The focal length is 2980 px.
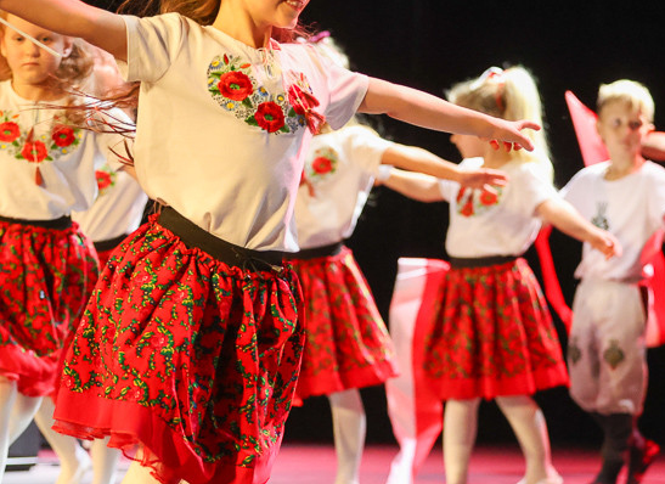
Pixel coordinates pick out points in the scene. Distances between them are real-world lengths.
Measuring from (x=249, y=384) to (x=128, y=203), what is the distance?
5.08 metres

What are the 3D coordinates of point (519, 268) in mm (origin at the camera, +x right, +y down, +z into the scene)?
(610, 85, 9722)

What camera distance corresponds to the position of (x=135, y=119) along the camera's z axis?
5.22 metres

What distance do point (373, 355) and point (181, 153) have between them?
469 cm

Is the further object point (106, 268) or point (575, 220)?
point (575, 220)

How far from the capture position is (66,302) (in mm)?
7079

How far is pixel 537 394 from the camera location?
14.9 metres

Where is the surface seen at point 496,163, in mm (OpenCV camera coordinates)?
(531, -254, 9646)

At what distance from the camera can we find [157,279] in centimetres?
447

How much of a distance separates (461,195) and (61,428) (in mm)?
5302

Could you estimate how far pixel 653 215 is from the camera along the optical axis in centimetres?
1002

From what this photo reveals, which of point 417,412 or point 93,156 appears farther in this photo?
point 417,412

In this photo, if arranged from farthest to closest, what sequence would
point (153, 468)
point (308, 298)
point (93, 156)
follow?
point (308, 298)
point (93, 156)
point (153, 468)

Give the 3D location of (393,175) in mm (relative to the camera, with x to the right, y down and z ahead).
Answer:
(195, -212, 9561)

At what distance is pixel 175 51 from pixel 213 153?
0.55 feet

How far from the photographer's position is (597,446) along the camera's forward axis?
1432 cm

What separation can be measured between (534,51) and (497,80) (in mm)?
4154

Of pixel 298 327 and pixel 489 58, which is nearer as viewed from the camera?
pixel 298 327

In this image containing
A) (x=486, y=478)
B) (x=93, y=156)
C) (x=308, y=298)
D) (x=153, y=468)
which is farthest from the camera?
(x=486, y=478)

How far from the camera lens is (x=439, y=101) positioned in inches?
201

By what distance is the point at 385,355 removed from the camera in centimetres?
930

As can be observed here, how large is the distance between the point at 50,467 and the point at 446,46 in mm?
2885

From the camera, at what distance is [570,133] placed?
1375 cm
